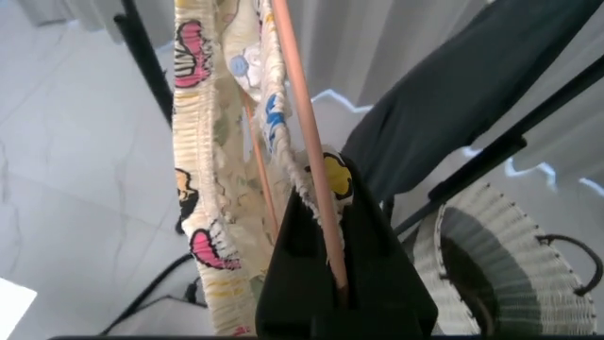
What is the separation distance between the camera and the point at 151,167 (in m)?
1.202

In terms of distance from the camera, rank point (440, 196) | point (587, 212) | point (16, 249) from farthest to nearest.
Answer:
1. point (587, 212)
2. point (16, 249)
3. point (440, 196)

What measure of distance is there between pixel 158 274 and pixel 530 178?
1.641 meters

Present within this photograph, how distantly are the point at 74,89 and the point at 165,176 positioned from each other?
615 mm

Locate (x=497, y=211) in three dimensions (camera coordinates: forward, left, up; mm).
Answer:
(857, -571, -117)

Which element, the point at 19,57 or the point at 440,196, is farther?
the point at 19,57

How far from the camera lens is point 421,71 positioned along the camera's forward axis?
1.106 feet

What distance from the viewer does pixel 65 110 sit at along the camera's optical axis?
1.272m

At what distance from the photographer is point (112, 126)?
1.263 meters

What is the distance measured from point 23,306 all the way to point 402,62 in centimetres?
150.8

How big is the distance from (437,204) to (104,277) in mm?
1065

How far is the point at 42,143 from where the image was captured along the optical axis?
1198 mm

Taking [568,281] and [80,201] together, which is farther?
[80,201]

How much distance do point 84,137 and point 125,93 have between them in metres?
0.261

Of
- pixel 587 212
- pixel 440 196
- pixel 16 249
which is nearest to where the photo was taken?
pixel 440 196

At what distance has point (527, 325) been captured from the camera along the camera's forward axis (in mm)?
796

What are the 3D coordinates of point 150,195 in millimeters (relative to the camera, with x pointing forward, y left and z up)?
(1151, 564, -98)

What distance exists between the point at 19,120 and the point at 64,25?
55.3 centimetres

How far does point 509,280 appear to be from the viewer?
889 millimetres

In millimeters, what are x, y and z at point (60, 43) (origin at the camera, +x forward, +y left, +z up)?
(1417, 1127, 599)

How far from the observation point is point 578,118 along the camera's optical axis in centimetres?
109.0

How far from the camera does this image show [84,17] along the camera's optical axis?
54.38 inches

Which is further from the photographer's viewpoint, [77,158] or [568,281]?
[77,158]
